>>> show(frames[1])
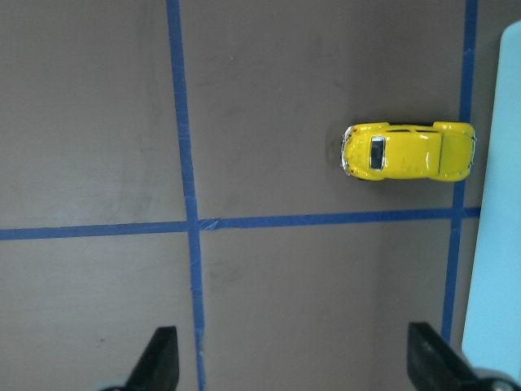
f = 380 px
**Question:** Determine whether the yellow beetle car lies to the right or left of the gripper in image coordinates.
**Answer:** right

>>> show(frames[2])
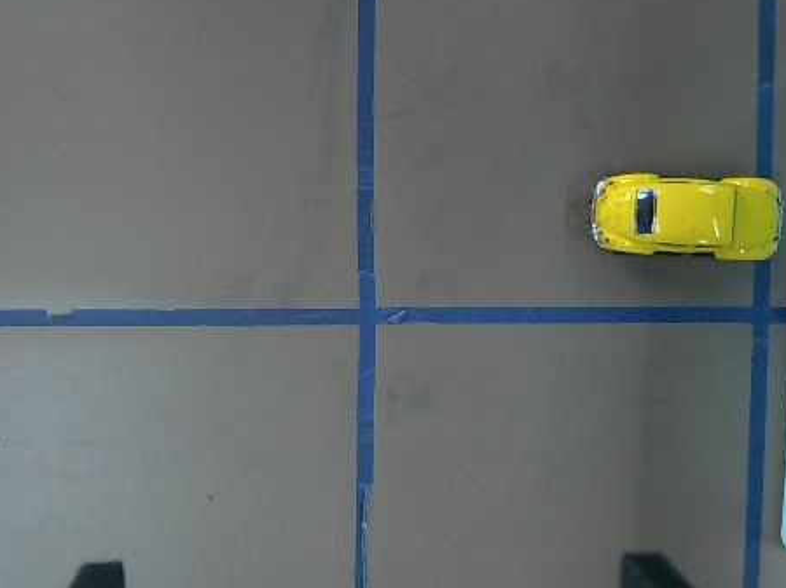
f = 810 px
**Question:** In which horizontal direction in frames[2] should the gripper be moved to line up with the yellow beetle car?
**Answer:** right

